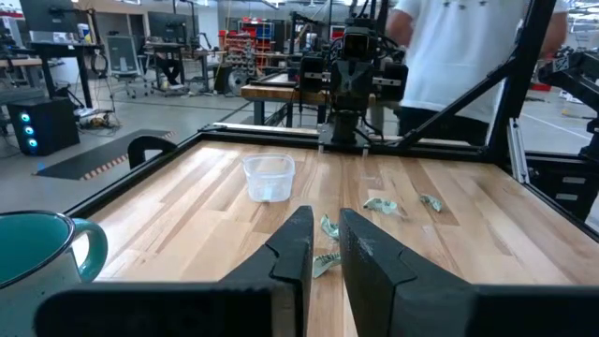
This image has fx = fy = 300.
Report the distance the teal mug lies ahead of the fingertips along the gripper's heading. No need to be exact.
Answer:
The teal mug is 3 inches ahead.
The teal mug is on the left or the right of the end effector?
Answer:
My answer: left.
